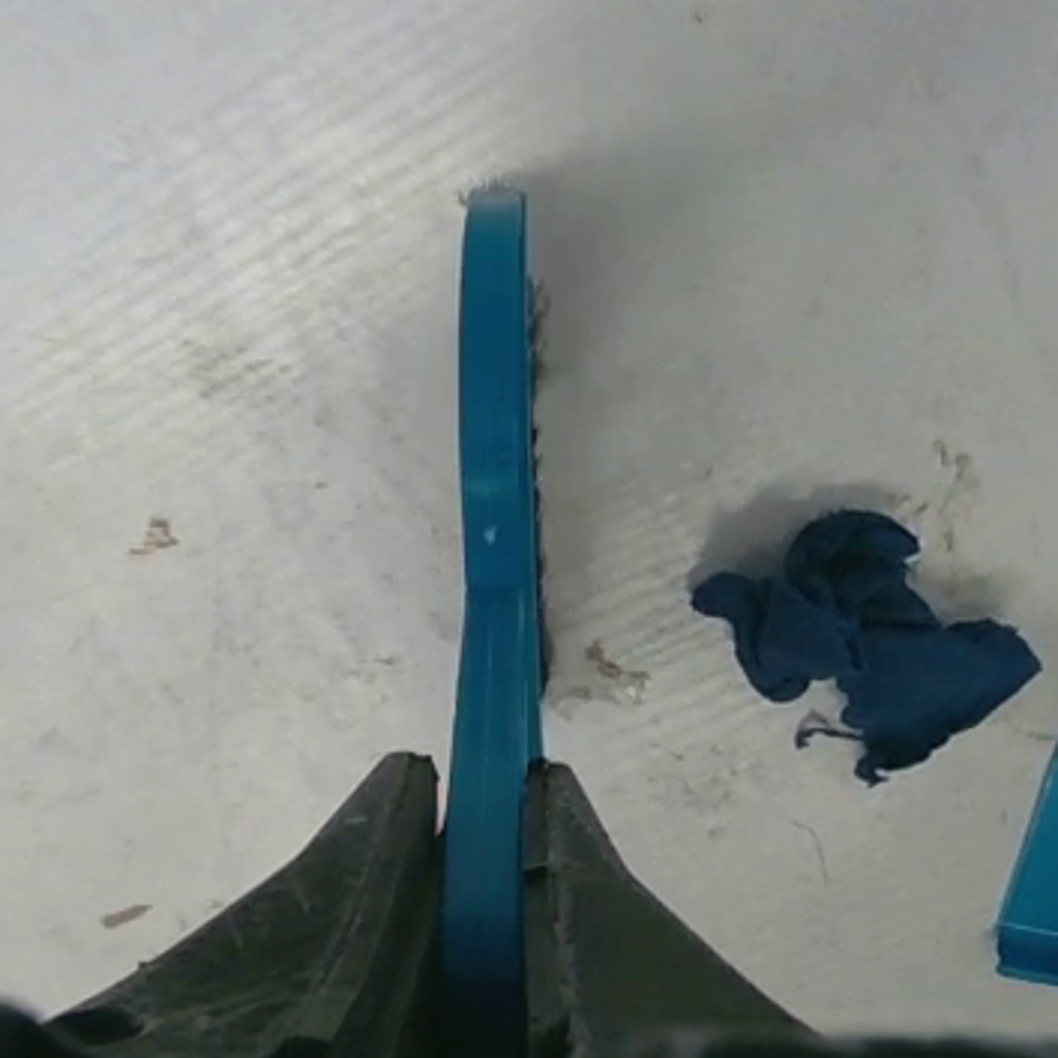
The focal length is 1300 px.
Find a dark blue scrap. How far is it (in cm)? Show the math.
Pixel: (831, 621)
Endpoints: (793, 544), (949, 739)
Size in pixels = sqrt((949 - 793)^2 + (739 - 544)^2) = 250 px
Real size: about 5.1 cm
Depth = focal length * real size / size in pixels = 1300 * 5.1 / 250 = 26.5 cm
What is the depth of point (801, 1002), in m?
0.299
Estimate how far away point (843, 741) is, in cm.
27.4
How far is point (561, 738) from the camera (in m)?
0.277
